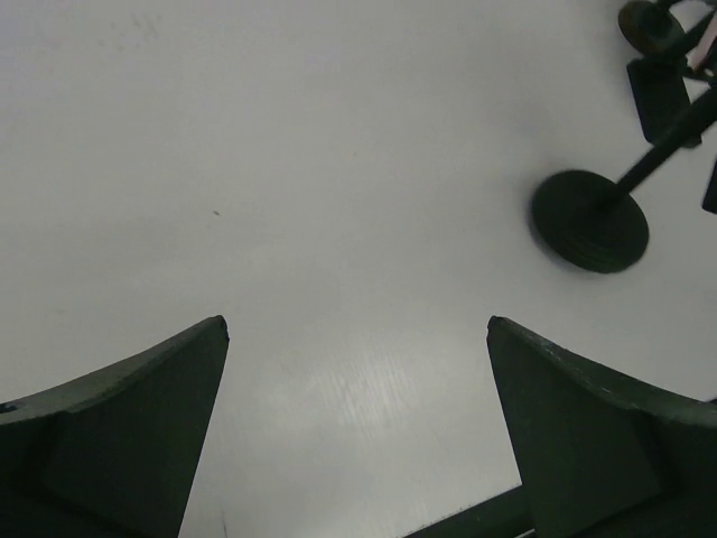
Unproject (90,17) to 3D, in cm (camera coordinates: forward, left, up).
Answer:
(38.4, 24.0, 22.8)

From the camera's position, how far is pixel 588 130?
47.2 centimetres

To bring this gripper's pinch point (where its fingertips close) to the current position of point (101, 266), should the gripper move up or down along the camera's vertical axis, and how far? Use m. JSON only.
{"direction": "up", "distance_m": 0.024}

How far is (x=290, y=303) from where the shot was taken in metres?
0.342

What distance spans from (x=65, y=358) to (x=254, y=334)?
0.415ft

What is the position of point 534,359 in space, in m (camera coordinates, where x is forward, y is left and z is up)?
(0.109, -0.043, -0.021)

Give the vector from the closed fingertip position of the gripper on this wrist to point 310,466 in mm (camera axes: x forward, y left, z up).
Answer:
(158, 34, -117)

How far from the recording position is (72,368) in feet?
0.967

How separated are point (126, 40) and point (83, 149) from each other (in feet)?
0.379

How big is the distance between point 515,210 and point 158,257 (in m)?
0.316

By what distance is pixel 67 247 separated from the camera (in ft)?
1.047

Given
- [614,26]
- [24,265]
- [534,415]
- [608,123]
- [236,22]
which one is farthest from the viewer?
[614,26]

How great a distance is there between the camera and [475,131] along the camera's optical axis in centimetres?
43.6

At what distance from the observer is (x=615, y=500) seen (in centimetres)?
7.5

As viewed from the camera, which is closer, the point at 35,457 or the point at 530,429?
the point at 35,457

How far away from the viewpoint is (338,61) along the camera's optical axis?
428mm

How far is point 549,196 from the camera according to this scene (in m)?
0.406

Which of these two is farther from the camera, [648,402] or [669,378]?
[669,378]

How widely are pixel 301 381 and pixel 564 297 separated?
246 millimetres

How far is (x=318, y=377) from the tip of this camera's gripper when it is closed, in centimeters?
19.0

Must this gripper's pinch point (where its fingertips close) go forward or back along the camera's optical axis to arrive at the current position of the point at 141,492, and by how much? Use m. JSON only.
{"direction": "back", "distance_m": 0.057}

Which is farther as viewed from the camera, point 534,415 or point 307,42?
point 307,42

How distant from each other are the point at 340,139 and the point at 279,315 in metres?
0.172

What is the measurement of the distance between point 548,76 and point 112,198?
0.457 metres

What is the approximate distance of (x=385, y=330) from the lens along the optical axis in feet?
1.152

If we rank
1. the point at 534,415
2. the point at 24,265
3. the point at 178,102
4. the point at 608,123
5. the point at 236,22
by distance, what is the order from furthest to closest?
the point at 608,123 → the point at 236,22 → the point at 178,102 → the point at 24,265 → the point at 534,415

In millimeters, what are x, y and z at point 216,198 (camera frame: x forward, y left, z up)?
(356, 117, 63)
